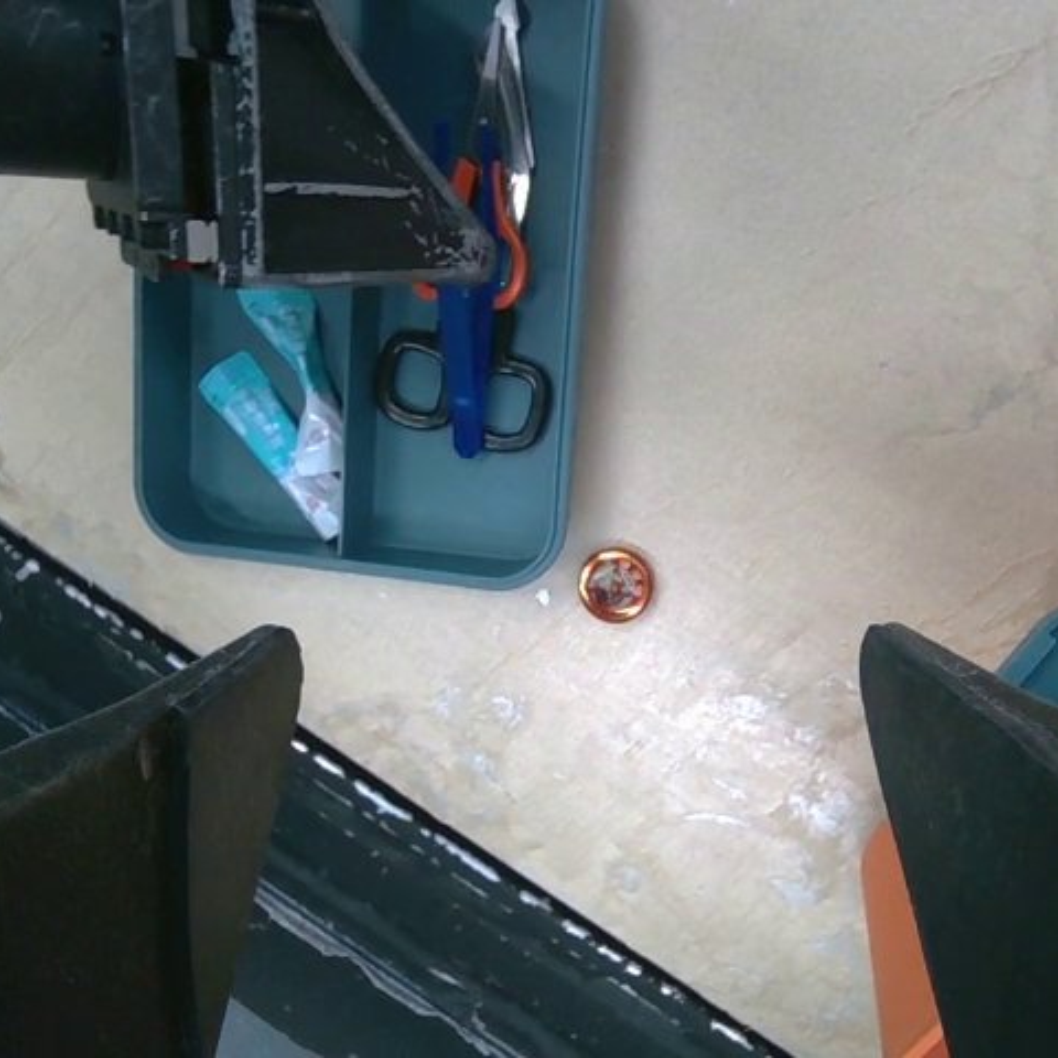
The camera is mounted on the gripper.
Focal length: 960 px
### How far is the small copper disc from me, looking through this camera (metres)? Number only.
0.333

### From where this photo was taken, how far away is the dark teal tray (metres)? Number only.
0.345

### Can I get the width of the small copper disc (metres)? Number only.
0.025

